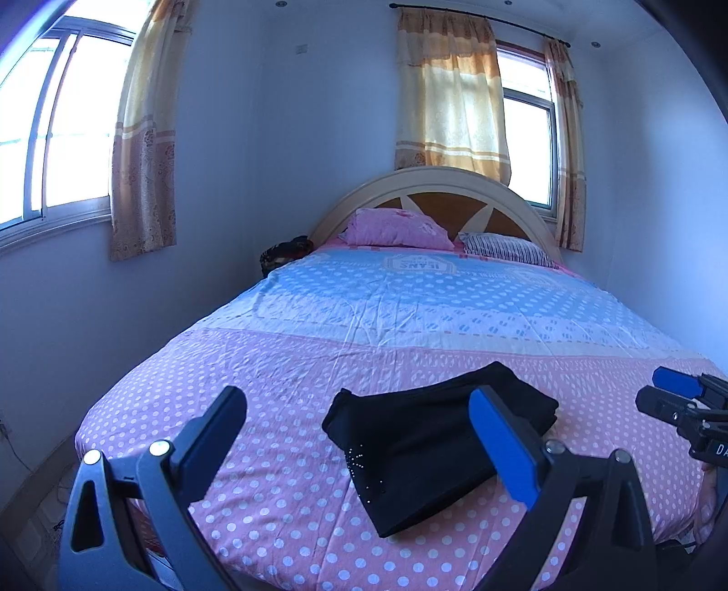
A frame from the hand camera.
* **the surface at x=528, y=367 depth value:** 44.9 cm
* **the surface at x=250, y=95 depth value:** 154.2 cm
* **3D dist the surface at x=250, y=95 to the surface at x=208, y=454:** 235.3 cm
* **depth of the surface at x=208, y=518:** 18.5 cm
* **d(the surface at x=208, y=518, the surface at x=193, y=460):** 22.4 cm
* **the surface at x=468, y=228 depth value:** 180.0 cm
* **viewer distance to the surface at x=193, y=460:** 6.1 cm
